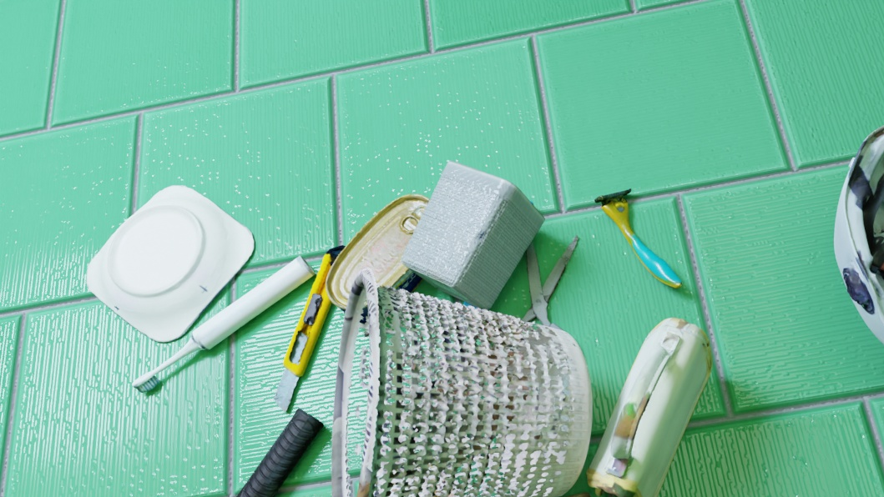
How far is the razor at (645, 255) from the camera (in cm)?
79.3
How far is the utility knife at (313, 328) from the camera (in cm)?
81.4
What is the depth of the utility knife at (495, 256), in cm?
81.1
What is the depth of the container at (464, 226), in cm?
76.9
